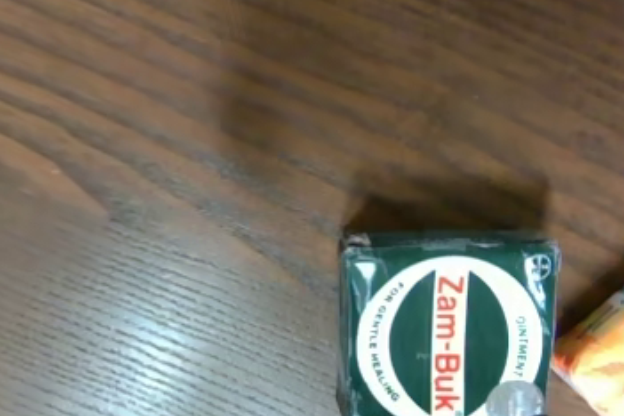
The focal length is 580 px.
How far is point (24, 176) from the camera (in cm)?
20.7
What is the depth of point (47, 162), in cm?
20.5
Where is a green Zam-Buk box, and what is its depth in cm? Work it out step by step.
Pixel: (447, 294)
Edges: (342, 331), (552, 334)
Apparent span = √((552 - 342)² + (334 - 331)²) = 210 px
Physical span ≈ 6.2 cm
Distance from the camera = focal length × physical span / apparent span = 580 × 6.2 / 210 = 17.1 cm
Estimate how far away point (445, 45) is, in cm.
18.3
